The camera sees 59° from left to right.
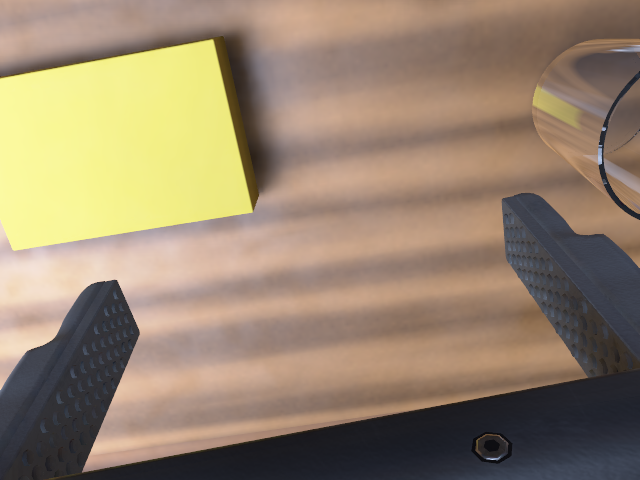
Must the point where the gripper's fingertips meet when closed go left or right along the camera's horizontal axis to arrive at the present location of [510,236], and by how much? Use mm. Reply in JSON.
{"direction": "right", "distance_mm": 54}

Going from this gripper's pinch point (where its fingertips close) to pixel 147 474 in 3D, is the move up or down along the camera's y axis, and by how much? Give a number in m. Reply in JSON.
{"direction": "down", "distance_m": 0.023}

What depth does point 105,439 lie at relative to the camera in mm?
382

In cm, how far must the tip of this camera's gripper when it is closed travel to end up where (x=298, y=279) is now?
17.1

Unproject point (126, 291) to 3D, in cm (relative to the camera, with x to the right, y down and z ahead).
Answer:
(-11.6, 3.1, 33.8)

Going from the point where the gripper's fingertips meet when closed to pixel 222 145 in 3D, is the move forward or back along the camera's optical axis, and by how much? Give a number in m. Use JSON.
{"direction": "forward", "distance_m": 0.111}

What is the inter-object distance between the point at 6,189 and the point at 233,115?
0.398 ft

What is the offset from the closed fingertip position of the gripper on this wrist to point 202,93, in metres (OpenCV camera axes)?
(-0.053, -0.077, 0.101)

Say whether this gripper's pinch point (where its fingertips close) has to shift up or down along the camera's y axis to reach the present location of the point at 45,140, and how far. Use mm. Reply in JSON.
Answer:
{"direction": "up", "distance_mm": 57}

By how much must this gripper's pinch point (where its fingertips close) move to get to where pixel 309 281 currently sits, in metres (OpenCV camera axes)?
(-0.004, 0.016, 0.170)

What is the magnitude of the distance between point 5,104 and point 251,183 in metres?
0.122

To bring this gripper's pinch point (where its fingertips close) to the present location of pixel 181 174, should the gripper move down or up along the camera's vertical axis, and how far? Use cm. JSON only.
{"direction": "up", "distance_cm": 4.1}

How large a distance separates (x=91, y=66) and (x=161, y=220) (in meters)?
0.080

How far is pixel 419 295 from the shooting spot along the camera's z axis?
1.109ft

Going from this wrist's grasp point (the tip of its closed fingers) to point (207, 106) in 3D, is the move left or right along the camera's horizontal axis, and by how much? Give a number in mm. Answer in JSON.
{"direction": "left", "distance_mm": 51}

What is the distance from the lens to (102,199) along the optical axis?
28.6 centimetres

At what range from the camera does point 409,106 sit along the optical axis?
295mm

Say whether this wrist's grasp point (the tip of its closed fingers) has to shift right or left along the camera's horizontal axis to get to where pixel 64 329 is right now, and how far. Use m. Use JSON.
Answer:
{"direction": "left", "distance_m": 0.062}

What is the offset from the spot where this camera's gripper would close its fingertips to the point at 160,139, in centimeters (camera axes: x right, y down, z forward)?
(-7.5, -5.7, 11.0)

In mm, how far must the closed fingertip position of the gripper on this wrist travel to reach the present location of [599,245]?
76
